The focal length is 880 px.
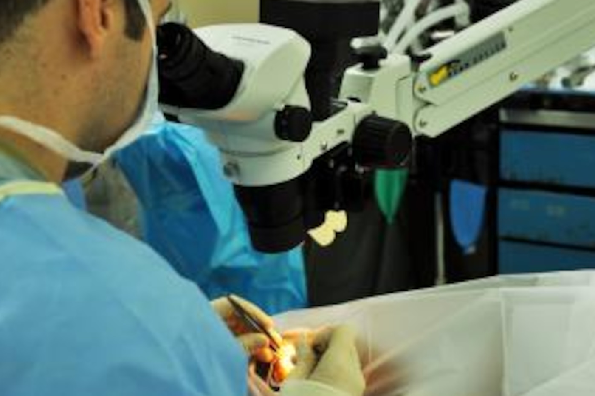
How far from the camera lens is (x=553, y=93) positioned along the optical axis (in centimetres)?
235

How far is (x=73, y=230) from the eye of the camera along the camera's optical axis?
27.7 inches

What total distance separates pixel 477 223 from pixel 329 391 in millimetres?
1675

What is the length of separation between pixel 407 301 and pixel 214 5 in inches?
71.9

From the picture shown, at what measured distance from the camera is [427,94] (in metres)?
1.06

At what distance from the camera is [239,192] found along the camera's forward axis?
3.01 ft

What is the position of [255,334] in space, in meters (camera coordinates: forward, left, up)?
(1.20, 0.06, -0.19)

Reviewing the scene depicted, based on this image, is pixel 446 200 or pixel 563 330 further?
pixel 446 200

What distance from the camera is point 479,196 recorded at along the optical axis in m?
2.56

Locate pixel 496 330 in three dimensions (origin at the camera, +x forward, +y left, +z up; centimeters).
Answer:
(115, -26, -17)

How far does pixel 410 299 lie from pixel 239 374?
1.55ft

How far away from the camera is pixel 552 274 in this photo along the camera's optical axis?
4.08 ft

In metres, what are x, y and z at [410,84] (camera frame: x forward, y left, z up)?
(1.04, -0.13, 0.13)

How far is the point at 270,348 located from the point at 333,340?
12cm

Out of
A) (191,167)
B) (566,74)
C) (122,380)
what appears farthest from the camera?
(566,74)

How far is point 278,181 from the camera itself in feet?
2.90

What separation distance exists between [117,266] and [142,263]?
32 mm

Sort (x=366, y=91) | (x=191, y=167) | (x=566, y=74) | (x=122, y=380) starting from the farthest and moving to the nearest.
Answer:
(x=566, y=74), (x=191, y=167), (x=366, y=91), (x=122, y=380)

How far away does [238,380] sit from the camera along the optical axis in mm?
791

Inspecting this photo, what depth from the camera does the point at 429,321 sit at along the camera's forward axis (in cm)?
119

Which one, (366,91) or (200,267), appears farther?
(200,267)

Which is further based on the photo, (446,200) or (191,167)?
(446,200)

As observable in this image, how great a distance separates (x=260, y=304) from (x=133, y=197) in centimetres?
30
